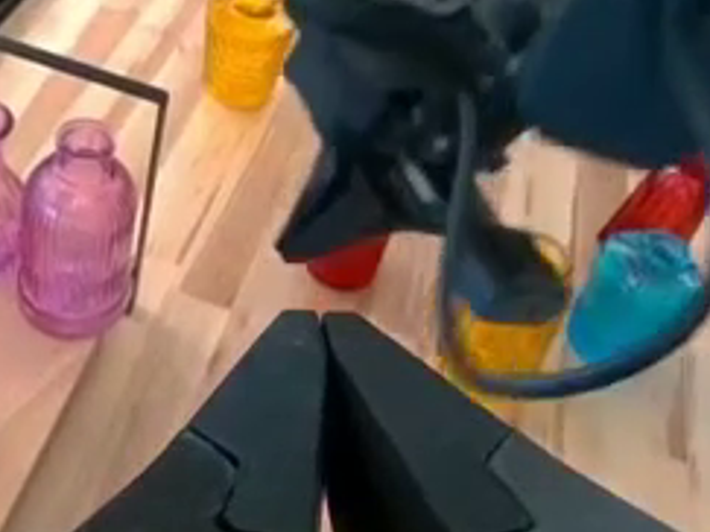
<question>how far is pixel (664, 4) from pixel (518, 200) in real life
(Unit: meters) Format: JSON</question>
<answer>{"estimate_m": 0.495}</answer>
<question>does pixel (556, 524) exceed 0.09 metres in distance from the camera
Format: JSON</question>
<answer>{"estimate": false}</answer>
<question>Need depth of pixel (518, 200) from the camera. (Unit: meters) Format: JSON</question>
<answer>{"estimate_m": 0.773}</answer>
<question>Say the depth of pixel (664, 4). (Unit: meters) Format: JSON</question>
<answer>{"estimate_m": 0.280}</answer>
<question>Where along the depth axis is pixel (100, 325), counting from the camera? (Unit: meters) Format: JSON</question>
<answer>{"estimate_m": 0.539}</answer>
